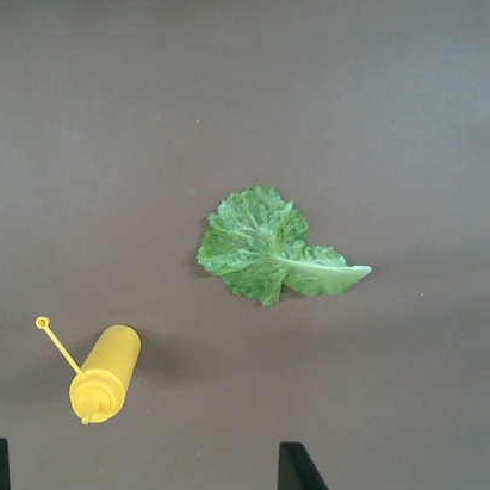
Before grasping the green lettuce leaf at pixel (255,247), what lateral and vertical alignment move is needed (inches)? right by 3.8; up by 2.4
Under 4 inches from my fingertips to the yellow squeeze bottle at pixel (101,380)? No.
What advance is still needed to bring the fingertips level with the green lettuce leaf at pixel (255,247) (inches)? Digits only. 13.0
